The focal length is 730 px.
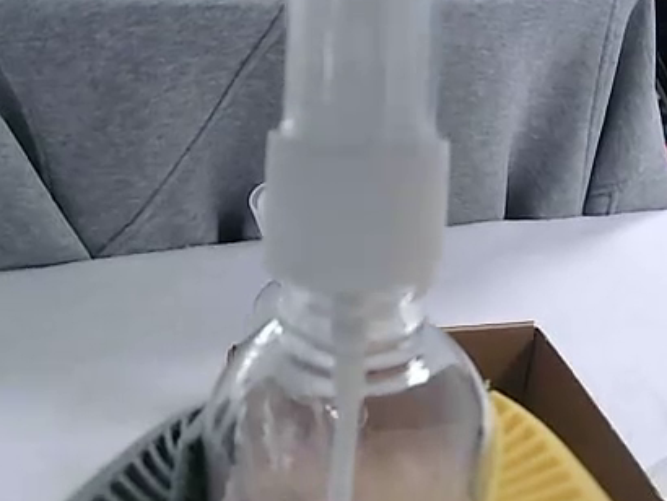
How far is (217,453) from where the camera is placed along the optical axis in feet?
0.333

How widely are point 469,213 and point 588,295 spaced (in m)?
0.118

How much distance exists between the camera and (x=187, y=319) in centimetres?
44.3

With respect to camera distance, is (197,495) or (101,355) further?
(101,355)

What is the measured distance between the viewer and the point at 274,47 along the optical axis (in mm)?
450

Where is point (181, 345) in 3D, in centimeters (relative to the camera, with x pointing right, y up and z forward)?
(-8.8, -5.5, 42.1)

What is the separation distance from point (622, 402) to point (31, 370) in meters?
0.316

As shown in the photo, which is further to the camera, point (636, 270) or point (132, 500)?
point (636, 270)

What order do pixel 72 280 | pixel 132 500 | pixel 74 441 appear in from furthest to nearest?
pixel 72 280 → pixel 74 441 → pixel 132 500

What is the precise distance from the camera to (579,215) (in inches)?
22.77

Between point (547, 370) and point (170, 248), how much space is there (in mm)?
278

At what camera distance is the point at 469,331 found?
0.352 m

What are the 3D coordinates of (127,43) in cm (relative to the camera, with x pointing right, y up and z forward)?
(-12.1, 12.2, 43.1)

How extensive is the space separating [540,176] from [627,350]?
185 mm

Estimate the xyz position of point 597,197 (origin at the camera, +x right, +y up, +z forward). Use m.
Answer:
(0.205, 0.041, 0.579)

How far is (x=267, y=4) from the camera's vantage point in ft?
1.424

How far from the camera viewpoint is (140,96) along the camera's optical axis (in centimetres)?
45.4

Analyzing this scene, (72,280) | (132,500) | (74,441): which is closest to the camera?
(132,500)

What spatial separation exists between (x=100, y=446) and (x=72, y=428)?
0.021m

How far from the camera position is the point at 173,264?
0.494m

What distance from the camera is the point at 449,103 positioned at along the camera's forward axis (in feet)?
1.701

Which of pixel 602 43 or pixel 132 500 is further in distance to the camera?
pixel 602 43

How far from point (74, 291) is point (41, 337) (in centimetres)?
4.9
